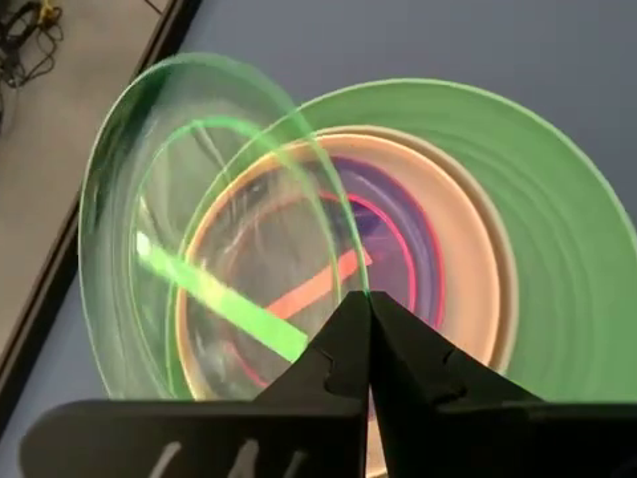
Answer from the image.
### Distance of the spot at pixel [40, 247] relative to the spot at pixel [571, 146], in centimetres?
204.3 cm.

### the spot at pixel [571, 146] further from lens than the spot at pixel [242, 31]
Nope.

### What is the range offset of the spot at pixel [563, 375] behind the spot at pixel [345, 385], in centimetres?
13.2 cm.

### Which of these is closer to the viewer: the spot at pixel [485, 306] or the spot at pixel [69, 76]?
The spot at pixel [485, 306].

